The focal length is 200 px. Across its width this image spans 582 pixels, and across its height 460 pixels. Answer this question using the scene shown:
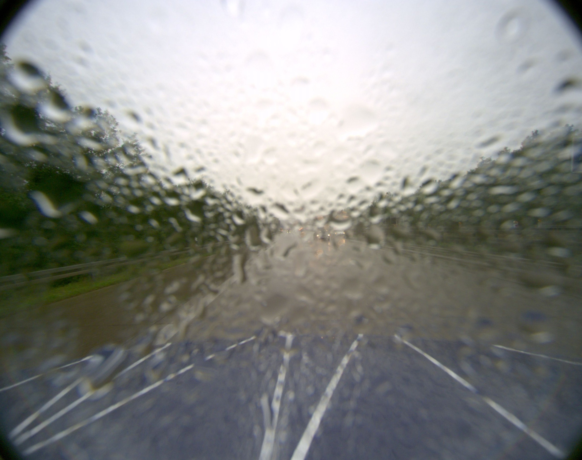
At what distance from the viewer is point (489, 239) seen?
11141mm

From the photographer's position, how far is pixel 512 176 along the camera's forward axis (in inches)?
1424

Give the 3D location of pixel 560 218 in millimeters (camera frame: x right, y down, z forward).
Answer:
(35970, -1867, 27387)

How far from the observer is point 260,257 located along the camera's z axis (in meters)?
13.0

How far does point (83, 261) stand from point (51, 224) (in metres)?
2.07

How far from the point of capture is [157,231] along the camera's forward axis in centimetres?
1571

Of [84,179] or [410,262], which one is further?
[84,179]

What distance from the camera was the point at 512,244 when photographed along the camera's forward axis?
32.9 feet

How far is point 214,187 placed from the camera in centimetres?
3114

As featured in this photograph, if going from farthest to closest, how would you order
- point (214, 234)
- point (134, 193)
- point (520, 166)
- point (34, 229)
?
1. point (520, 166)
2. point (214, 234)
3. point (134, 193)
4. point (34, 229)

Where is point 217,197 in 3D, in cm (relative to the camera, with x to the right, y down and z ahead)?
(-1126, -522, 3083)

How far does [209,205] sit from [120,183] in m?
12.9

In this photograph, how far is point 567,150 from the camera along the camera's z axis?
779 inches

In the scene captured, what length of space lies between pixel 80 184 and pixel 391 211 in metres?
77.9

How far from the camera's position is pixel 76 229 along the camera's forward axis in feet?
31.9

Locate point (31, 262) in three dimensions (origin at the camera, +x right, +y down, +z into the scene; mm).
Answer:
(-10517, 1203, 8255)

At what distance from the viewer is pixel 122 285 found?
22.2 ft

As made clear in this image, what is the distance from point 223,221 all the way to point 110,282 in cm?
2578

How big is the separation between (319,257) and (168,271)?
7493mm

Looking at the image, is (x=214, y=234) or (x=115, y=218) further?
(x=214, y=234)

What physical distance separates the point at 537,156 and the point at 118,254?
54952mm

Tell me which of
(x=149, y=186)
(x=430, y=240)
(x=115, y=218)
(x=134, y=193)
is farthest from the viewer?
(x=149, y=186)

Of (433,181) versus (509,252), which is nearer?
(509,252)
